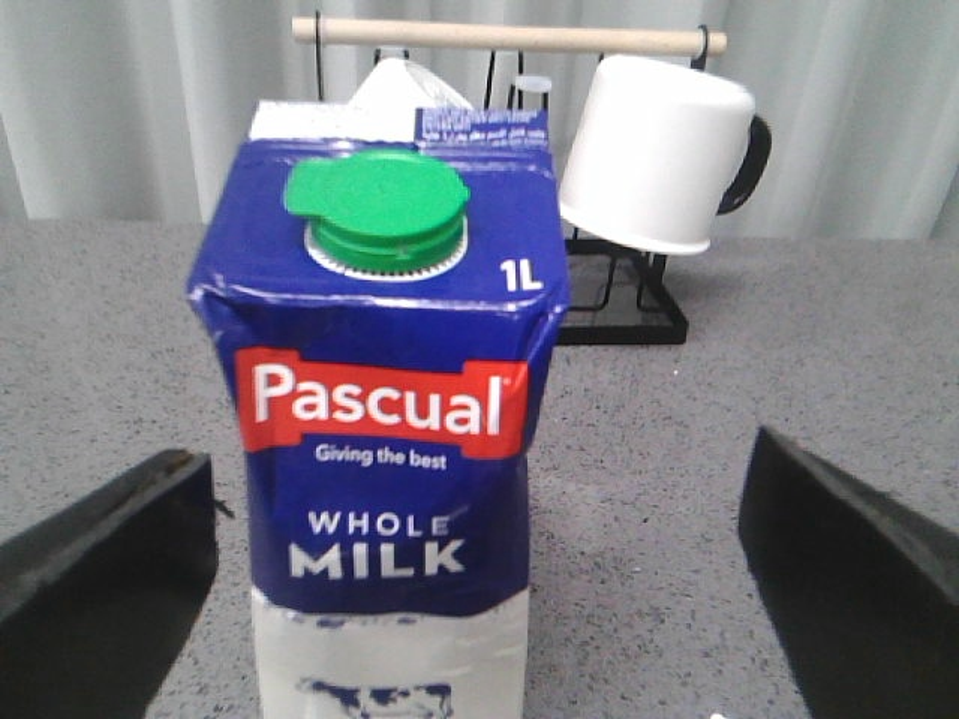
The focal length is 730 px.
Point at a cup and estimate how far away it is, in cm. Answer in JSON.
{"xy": [670, 146], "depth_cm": 37.3}
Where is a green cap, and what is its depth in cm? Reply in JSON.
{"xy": [381, 208], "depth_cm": 14.0}
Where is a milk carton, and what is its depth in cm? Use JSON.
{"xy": [378, 283], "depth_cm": 13.7}
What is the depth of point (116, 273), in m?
0.515
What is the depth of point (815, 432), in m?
0.406
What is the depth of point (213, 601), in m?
0.295
